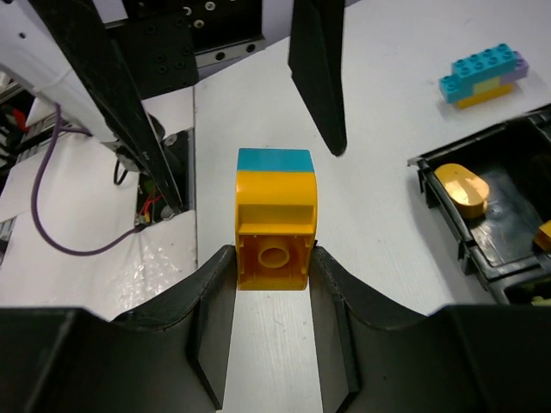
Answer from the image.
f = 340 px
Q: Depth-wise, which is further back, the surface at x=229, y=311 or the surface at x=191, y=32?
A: surface at x=191, y=32
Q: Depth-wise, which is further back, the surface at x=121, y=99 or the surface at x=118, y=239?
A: surface at x=118, y=239
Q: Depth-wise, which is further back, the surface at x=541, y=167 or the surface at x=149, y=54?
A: surface at x=541, y=167
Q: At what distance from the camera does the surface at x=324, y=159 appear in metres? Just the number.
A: 0.512
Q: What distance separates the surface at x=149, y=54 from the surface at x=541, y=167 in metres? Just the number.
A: 0.380
